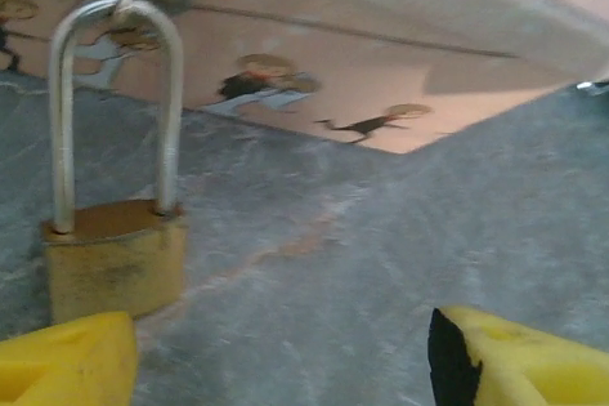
(1) What lateral correction lines the TCP up with the silver shackle (cm)? Return JSON. Positive means left.
Solution: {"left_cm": 3.1}
(2) What's the sideways correction so the jaws line up with the padlock seen at x=113, y=254 (cm)? Return JSON. Use signs: + is left.
Solution: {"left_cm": 3.5}
(3) From the fingertips, how far forward (along the gripper axis) is the silver shackle (cm)? Return JSON.
Solution: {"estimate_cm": 1.7}
(4) Let me know the depth of the padlock seen at x=113, y=254. Answer in cm. Return JSON.
Solution: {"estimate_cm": 10.5}
